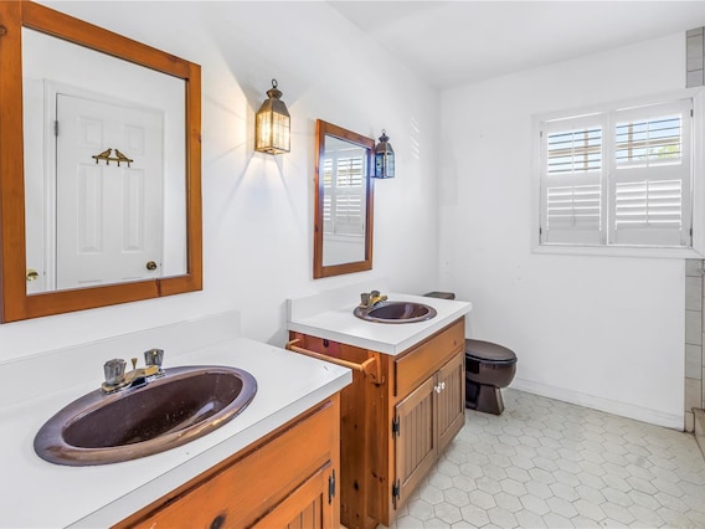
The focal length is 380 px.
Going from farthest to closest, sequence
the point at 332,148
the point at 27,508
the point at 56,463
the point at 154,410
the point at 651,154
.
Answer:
the point at 651,154
the point at 332,148
the point at 154,410
the point at 56,463
the point at 27,508

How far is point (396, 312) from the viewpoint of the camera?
2211 mm

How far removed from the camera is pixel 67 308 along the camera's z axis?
106 cm

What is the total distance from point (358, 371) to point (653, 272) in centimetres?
218

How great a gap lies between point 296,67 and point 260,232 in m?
0.83

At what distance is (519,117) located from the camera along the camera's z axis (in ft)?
9.69

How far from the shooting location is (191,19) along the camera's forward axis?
138 centimetres

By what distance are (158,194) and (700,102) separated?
3.06m

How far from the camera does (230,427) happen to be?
843 mm

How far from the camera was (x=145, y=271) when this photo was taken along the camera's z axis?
1259mm

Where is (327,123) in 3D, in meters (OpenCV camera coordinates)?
(-0.13, -0.73, 1.98)

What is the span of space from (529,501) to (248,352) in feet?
4.98

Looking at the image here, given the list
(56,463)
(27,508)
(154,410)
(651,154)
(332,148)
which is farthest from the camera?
(651,154)

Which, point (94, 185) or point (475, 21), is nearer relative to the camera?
point (94, 185)

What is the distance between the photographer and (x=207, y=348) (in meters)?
1.40

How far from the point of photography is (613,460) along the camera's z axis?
2163mm

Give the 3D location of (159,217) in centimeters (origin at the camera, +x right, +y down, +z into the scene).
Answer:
(-67, -16, 130)

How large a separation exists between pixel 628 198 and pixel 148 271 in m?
2.89

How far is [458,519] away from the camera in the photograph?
1702mm

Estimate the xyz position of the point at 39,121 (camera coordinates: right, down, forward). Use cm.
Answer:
(-85, -39, 100)

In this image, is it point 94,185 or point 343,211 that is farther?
point 343,211

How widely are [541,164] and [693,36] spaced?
1043 mm

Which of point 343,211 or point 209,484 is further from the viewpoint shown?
point 343,211
